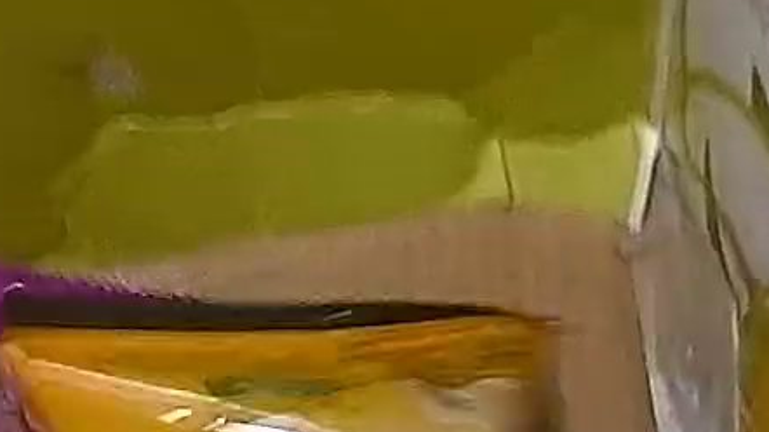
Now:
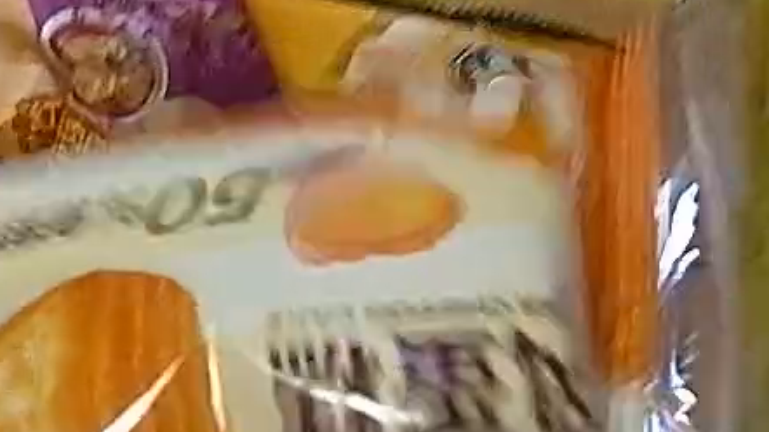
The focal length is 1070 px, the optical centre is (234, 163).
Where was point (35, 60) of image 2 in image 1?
out of view
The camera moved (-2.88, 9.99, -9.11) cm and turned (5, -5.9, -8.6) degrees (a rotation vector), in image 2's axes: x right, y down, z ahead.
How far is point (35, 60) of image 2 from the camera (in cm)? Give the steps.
Same point in image 1: out of view, so can't triangulate
Depth: about 26.9 cm
